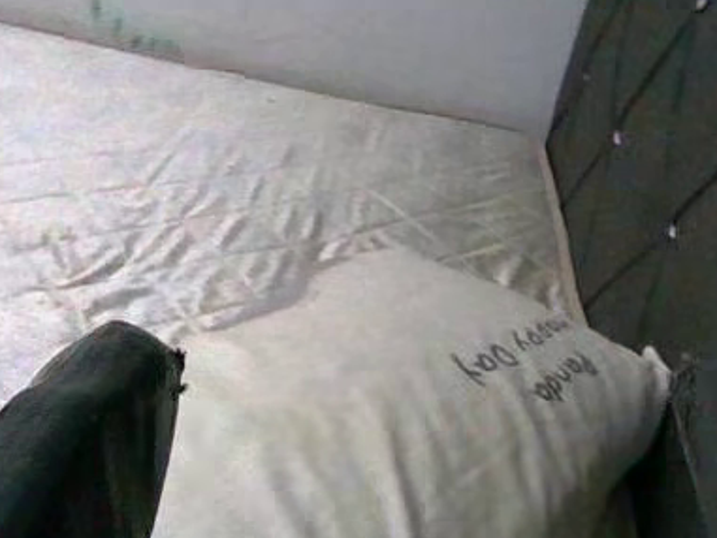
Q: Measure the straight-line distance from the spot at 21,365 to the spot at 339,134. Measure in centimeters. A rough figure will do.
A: About 67 centimeters apart.
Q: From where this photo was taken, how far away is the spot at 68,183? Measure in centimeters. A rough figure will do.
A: It's about 96 centimeters away.
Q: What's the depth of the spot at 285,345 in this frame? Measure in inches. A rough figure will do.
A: 20 inches.
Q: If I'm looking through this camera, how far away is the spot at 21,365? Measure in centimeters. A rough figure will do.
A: It's about 68 centimeters away.
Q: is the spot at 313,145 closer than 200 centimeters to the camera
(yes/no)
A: yes
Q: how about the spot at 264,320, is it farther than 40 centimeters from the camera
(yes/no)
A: yes
